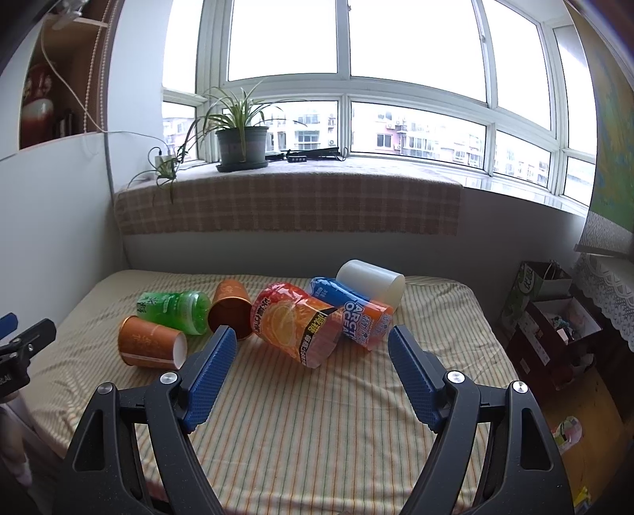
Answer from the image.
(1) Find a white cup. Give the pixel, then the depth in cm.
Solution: column 372, row 281, 35 cm
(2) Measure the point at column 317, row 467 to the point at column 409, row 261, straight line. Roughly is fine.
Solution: 50 cm
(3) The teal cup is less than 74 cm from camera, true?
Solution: not in the image
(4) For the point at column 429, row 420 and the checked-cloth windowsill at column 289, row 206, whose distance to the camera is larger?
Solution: the checked-cloth windowsill at column 289, row 206
